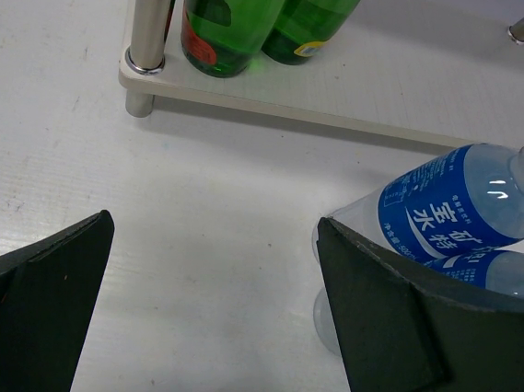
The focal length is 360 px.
Operator: What's the left-right separation from the fingertips to the blue-labelled bottle at pixel <496, 270> (millimeters)?
Robot: 150 right
Operator: The gripper tips — how far from the Pocari Sweat bottle at pixel <457, 205> (millimeters)?
Robot: 145
Operator: Say whether the shelf leg at pixel <140, 102> is left of the gripper.
Robot: Yes.
Operator: How much more forward travel do the fingers need to be level with the shelf leg at pixel <140, 102> (millimeters)?
Robot: 170
